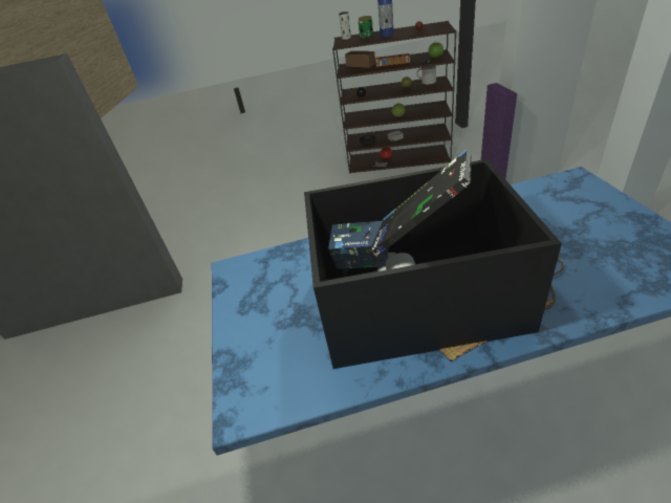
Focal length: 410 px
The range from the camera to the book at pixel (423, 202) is 71.7 centimeters.
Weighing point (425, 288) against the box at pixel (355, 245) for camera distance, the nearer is point (425, 288).
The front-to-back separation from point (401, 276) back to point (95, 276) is 119.4 centimeters.
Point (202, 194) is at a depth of 276.8 centimeters.
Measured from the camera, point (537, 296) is 72.8 centimeters away.
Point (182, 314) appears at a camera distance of 190.7 centimeters.
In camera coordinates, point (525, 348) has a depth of 77.2 centimeters.
